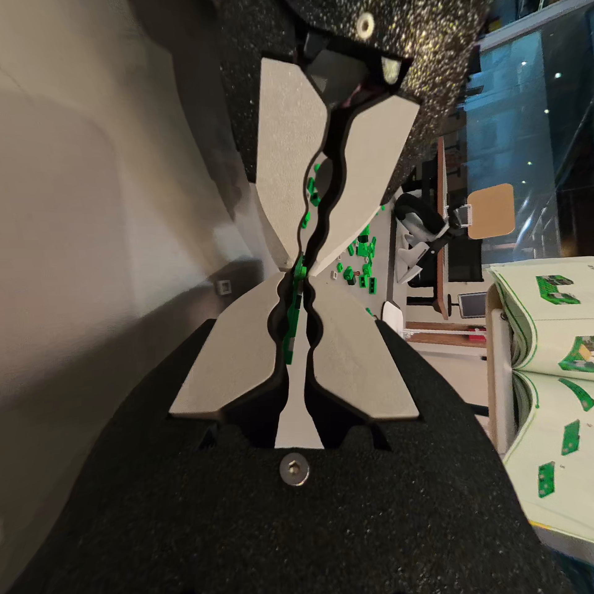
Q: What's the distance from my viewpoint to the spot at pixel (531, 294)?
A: 34.1 cm
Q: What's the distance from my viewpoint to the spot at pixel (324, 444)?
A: 23.6 cm
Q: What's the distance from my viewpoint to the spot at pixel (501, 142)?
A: 374.6 cm
